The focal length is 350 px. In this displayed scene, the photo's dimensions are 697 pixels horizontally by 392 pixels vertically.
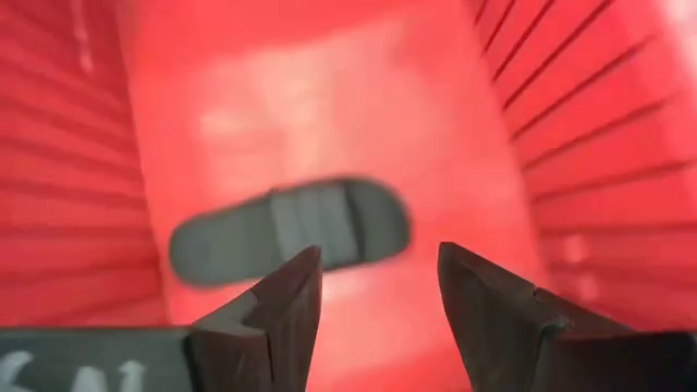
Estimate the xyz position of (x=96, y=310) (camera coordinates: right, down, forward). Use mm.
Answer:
(-209, 91, 286)

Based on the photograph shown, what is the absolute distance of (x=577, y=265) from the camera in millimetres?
296

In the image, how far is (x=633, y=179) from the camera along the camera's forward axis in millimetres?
215

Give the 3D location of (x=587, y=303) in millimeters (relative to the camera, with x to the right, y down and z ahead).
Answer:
(200, 88, 295)

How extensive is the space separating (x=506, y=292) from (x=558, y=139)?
0.838 ft

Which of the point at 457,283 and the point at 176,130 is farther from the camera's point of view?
the point at 176,130

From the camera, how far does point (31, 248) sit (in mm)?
248

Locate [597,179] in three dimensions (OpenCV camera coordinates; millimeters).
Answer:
(174, -14, 246)

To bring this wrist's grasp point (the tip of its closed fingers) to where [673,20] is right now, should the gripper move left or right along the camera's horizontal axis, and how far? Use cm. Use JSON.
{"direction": "right", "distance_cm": 14.5}

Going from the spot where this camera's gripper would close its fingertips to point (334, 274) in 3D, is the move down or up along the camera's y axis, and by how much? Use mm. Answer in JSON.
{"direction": "down", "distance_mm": 60}

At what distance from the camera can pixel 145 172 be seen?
0.398 m

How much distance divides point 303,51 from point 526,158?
265mm

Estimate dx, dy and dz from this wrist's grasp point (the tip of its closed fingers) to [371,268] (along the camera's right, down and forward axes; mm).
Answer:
(12, 52, 256)

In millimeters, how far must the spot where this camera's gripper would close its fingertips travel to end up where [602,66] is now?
206

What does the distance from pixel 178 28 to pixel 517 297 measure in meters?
0.477

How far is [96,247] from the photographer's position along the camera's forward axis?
0.305 m

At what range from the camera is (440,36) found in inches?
15.09

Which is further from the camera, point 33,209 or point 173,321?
point 173,321

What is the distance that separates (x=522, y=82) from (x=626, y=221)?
0.147 meters

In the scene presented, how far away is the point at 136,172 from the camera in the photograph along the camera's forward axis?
387 millimetres

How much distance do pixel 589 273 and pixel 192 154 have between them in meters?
0.406

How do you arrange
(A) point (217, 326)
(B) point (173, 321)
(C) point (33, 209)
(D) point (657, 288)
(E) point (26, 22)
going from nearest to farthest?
(A) point (217, 326)
(D) point (657, 288)
(C) point (33, 209)
(E) point (26, 22)
(B) point (173, 321)

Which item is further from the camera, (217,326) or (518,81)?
(518,81)

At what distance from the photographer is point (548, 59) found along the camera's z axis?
0.876 feet

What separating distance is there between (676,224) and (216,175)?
0.388 meters

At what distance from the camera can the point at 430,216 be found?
36.5 cm

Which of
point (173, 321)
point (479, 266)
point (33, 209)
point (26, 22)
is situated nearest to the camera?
point (479, 266)
